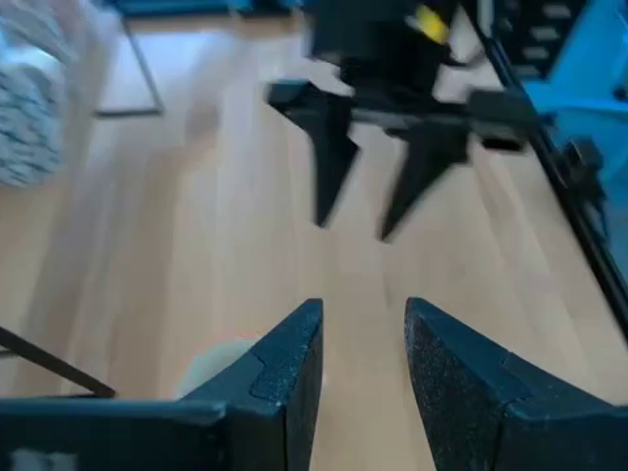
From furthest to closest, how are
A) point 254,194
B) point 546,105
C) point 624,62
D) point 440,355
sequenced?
point 546,105 → point 624,62 → point 254,194 → point 440,355

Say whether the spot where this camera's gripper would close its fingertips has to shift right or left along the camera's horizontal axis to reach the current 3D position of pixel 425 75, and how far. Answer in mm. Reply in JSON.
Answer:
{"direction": "right", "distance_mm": 61}

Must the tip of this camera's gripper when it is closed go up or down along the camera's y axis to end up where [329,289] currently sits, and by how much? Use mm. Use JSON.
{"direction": "down", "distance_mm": 39}

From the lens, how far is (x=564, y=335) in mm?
429

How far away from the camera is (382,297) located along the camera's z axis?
1.498 feet

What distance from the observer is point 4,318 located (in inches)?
11.44

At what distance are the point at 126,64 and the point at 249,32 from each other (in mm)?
209

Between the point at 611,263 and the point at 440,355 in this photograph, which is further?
the point at 611,263

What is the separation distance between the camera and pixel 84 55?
0.438 m

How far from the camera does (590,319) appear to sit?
1.435ft

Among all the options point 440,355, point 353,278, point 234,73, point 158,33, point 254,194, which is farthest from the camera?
point 158,33

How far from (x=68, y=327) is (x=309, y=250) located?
26.7 cm

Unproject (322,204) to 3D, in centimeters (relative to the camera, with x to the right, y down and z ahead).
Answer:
(0.6, -2.2, 30.7)

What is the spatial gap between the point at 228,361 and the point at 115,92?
506 millimetres

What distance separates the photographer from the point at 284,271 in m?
0.476

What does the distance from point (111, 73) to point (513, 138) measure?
64.3cm

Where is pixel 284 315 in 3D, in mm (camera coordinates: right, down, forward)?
(-31, 85, 447)

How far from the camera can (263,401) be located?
58 millimetres

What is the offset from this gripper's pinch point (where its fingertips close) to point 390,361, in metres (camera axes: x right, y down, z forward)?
(0.064, 0.105, 0.309)

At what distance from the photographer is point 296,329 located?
0.085 meters

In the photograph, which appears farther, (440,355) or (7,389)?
(7,389)

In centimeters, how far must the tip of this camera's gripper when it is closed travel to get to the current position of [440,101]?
20.5

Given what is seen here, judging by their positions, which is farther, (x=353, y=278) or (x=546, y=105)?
(x=546, y=105)

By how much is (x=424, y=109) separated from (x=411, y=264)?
238 millimetres

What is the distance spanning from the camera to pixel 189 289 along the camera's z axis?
18.33 inches

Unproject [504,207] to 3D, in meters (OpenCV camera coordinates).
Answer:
(0.236, -0.035, 0.519)

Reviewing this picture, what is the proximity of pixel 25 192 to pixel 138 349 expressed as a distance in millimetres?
180
